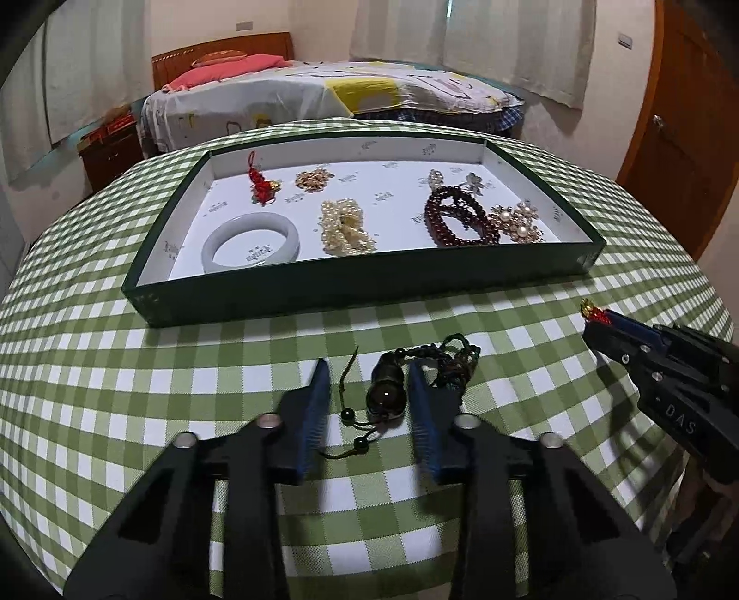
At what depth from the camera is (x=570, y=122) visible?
109.6 centimetres

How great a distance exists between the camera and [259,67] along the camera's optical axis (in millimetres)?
1426

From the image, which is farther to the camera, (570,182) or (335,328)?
(570,182)

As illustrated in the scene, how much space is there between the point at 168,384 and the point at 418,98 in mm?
821

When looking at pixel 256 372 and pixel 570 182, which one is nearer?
pixel 256 372

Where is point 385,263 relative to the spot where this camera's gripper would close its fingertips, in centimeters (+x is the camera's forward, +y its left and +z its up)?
(0.4, -0.8, 5.1)

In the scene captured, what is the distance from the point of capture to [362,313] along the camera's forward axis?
0.153 metres

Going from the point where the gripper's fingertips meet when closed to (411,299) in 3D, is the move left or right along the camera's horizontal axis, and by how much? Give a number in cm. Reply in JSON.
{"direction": "right", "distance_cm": 2.4}

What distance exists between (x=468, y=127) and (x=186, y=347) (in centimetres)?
116.4

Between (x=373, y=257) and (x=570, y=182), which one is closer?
(x=373, y=257)

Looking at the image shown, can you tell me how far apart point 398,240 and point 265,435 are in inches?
6.16

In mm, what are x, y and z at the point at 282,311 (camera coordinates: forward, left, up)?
(149, 47, -8)

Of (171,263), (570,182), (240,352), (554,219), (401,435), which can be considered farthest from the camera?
(570,182)

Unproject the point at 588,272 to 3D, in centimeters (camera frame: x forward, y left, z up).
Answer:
(19.2, -18.9, 2.2)

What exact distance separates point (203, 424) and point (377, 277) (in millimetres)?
112

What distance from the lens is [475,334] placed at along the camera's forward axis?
0.481 ft

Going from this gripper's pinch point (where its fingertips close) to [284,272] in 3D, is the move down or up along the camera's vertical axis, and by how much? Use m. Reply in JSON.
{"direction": "up", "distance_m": 0.046}

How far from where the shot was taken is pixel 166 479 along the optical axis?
4.7 cm

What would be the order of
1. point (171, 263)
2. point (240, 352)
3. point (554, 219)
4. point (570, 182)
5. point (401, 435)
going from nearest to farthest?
1. point (401, 435)
2. point (240, 352)
3. point (171, 263)
4. point (554, 219)
5. point (570, 182)

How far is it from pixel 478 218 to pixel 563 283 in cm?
8.4

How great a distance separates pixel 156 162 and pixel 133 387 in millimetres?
398

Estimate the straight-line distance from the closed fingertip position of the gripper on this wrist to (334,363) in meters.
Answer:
0.017

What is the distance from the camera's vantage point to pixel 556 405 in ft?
0.385

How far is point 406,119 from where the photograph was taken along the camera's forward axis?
62.6 centimetres

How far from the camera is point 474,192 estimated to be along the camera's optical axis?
10.10 inches

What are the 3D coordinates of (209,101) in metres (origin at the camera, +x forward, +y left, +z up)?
(0.693, 0.556, 0.680)

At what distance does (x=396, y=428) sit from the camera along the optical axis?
11.2 cm
